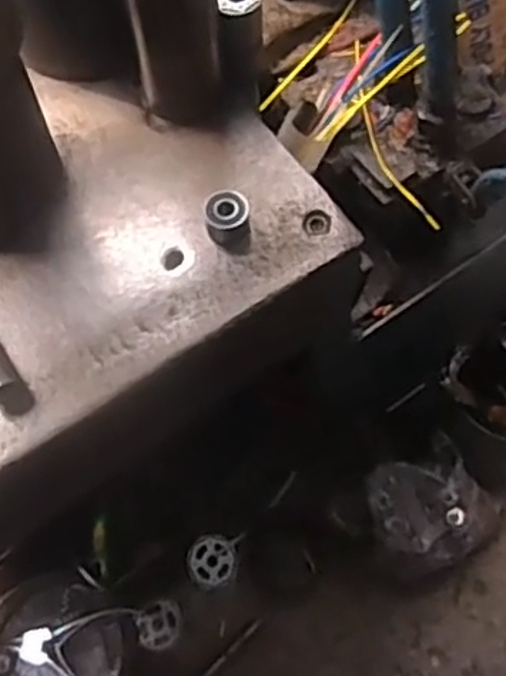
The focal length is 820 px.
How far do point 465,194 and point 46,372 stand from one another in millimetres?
385

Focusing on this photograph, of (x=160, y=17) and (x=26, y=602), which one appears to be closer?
(x=160, y=17)

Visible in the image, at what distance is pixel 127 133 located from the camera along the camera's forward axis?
608mm

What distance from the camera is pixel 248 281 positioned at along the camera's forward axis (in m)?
0.55

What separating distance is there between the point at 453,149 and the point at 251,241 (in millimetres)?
233

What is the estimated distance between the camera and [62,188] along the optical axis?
0.59 metres

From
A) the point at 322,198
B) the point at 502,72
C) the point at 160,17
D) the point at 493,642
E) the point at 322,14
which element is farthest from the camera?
the point at 502,72

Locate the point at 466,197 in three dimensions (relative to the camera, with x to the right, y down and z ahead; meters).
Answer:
(0.183, -0.121, 0.694)

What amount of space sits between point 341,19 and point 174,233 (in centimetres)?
33.6

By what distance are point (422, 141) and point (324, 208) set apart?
0.17 metres

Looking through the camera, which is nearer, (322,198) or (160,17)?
(160,17)

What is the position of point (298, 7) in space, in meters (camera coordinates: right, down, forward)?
(0.044, -0.314, 0.745)

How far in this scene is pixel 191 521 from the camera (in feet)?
2.99

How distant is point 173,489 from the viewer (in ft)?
3.00

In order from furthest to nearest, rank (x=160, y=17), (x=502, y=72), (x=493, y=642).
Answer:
1. (x=502, y=72)
2. (x=493, y=642)
3. (x=160, y=17)

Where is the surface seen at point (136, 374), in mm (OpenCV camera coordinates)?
(-75, 22, 531)

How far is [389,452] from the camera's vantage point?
905mm

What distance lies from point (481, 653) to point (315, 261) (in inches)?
20.19

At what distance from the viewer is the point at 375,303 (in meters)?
0.74

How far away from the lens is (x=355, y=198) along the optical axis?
0.70 metres

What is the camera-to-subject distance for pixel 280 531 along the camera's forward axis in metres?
0.90

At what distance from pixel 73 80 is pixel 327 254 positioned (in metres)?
0.25

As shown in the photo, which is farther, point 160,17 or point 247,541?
point 247,541
